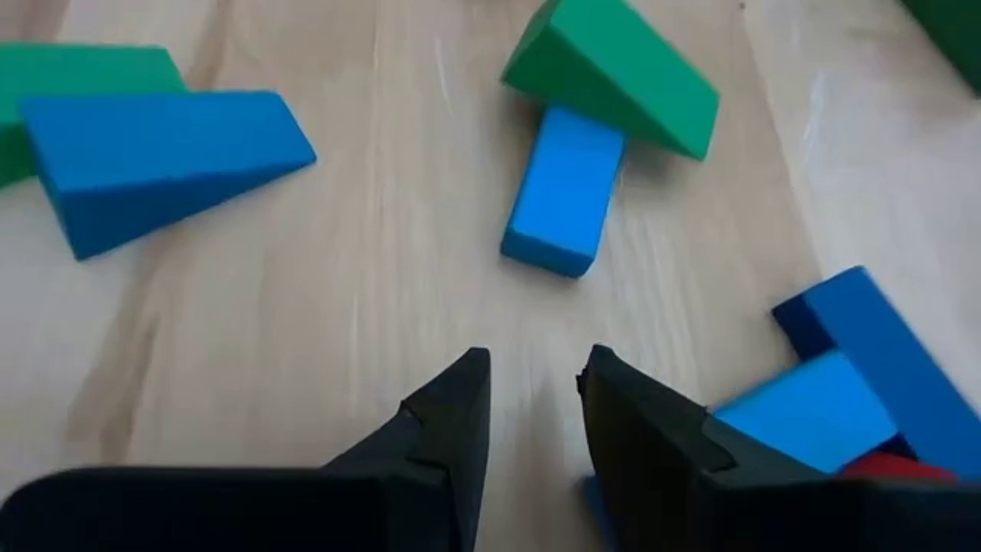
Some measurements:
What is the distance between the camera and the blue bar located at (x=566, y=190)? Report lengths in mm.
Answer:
135mm.
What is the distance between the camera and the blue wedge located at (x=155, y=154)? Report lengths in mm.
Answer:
121mm.
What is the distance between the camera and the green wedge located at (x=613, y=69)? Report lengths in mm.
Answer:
132mm.
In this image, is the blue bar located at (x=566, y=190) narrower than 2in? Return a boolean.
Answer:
True
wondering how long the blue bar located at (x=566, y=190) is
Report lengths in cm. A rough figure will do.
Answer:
5cm.
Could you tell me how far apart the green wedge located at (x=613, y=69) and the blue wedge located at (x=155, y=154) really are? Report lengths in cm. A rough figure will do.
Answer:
12cm.
